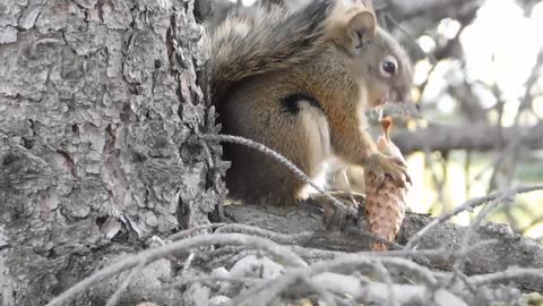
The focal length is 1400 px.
distance camera the pine cone
Answer in centimeters. 71.5 centimetres.
How much distance separates the camera from point (69, 205)? Answer in centimeters. 64.7 centimetres.
Need to know the nearer one: point (162, 122) or point (365, 262). Point (365, 262).
Would you say point (451, 34) sits under 50 centimetres away from the camera? Answer yes or no. No.
